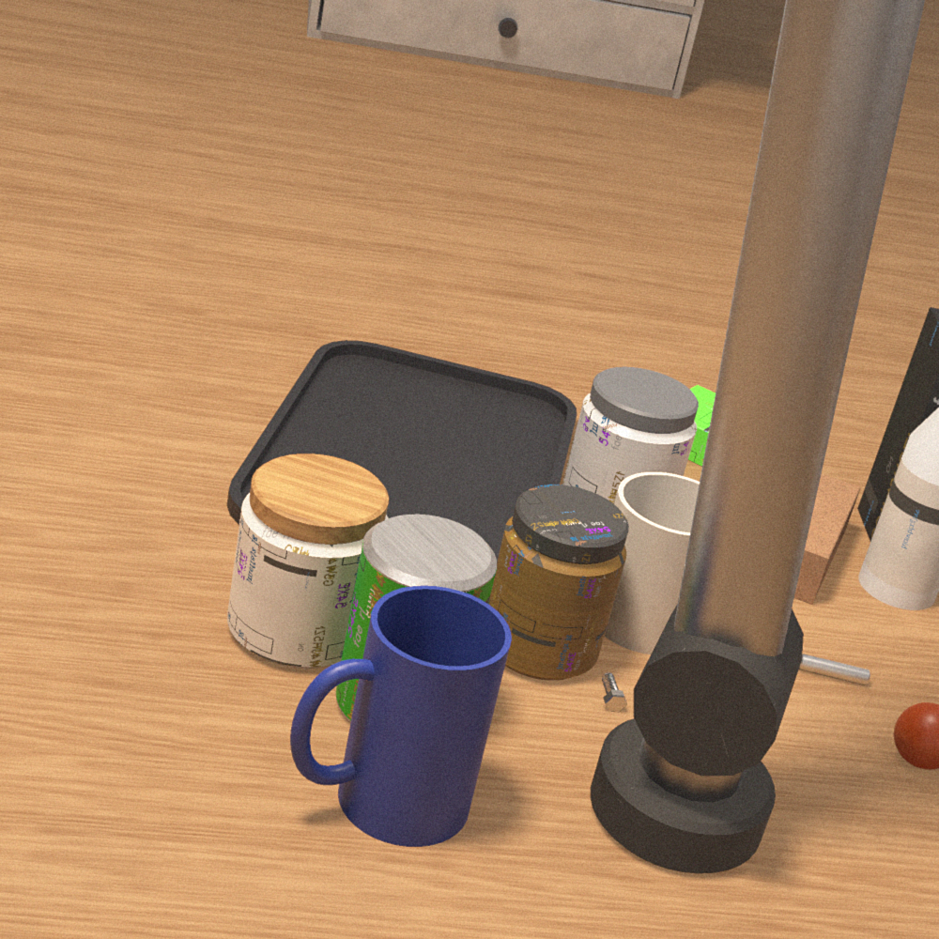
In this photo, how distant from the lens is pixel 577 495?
942 mm

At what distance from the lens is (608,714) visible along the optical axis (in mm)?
925

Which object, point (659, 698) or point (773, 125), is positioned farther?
point (659, 698)

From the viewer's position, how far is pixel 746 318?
70.3 centimetres

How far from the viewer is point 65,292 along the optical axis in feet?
4.233

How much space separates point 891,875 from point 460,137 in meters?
1.223

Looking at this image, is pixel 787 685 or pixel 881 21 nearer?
pixel 881 21

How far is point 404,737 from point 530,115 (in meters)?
1.384

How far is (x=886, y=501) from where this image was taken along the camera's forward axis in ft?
3.579

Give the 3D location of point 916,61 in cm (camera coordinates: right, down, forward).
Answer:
(80.2, -73.1, 278.3)

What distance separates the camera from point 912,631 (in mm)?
1072

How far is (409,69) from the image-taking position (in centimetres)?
209.9

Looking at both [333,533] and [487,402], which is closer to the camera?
[333,533]

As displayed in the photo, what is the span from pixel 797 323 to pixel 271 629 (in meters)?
0.362

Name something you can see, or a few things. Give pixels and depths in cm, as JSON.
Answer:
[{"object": "mug", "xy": [412, 715], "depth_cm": 75.5}]

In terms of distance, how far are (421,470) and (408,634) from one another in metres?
0.335

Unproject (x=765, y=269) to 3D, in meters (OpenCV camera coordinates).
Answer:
(0.131, -0.089, 0.689)

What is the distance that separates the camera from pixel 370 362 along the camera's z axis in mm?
1275
